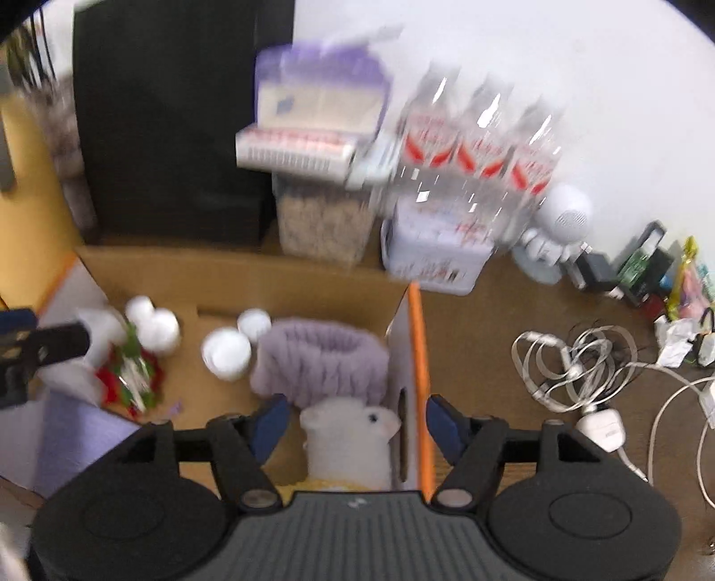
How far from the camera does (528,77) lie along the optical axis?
257 mm

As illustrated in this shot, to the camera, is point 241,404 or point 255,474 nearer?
point 255,474

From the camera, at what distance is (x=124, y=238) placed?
34.4 cm

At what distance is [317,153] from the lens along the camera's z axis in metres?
0.23

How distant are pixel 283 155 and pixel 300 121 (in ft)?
0.10

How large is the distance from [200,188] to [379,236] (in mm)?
211

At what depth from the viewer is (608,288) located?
381 mm

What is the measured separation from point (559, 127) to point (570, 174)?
0.231 feet

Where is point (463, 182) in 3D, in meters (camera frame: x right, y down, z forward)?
(0.116, -0.156, 0.336)

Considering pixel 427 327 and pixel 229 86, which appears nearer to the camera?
pixel 229 86

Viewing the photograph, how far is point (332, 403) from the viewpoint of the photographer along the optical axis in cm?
20.8

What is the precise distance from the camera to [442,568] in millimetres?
39

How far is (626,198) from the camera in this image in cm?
33.9

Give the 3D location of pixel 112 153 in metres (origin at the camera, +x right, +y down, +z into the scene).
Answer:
(-0.281, -0.193, 0.264)

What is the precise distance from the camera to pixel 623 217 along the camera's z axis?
1.196ft

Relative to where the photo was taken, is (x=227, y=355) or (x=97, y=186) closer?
(x=227, y=355)

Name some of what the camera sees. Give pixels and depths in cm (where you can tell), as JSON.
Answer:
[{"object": "charger", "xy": [577, 371], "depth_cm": 29.6}, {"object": "red flower hair clip", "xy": [132, 380], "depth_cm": 20.5}, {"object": "purple fluffy band", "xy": [320, 358]}, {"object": "white plush alpaca", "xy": [346, 440], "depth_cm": 19.2}]

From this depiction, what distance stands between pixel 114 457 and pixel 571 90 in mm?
470
